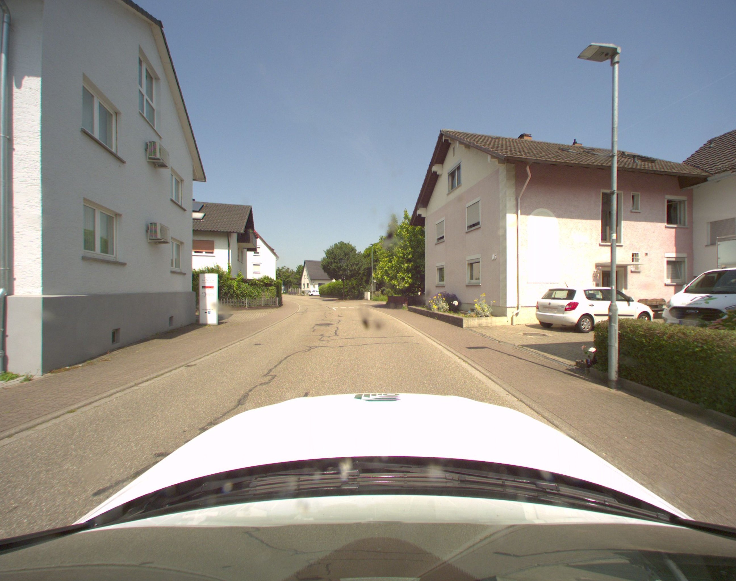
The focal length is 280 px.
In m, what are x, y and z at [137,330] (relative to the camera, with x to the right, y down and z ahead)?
(-6.88, 1.21, 8.06)

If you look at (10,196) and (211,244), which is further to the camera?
(211,244)

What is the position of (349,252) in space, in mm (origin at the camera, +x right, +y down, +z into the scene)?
(-3174, -4851, 36640)

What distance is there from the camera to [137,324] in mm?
8054

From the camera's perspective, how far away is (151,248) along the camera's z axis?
913 centimetres

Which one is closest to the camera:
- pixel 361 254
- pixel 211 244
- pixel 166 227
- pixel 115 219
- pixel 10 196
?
pixel 10 196

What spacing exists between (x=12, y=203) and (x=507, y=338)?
11491 millimetres

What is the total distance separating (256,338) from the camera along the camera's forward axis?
930cm

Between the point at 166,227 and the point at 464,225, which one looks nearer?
the point at 166,227

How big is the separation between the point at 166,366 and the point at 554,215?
13.8 m

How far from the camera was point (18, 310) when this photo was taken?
4.90 meters

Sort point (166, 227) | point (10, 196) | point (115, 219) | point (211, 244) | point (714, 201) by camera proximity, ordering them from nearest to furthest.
point (10, 196)
point (115, 219)
point (166, 227)
point (714, 201)
point (211, 244)

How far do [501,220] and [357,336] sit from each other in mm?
7468

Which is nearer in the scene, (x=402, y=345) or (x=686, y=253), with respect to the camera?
(x=402, y=345)

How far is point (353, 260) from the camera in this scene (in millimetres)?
37020

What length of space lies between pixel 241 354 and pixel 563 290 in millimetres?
10216

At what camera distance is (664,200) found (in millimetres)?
12451

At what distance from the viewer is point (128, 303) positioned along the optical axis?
761 centimetres

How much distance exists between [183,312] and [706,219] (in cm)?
2335

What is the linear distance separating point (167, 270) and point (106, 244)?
9.70 feet

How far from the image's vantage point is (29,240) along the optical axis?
502cm

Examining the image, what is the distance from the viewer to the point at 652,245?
1232cm

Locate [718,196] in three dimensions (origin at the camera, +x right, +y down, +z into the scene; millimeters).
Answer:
(14996, -3959, 11969)
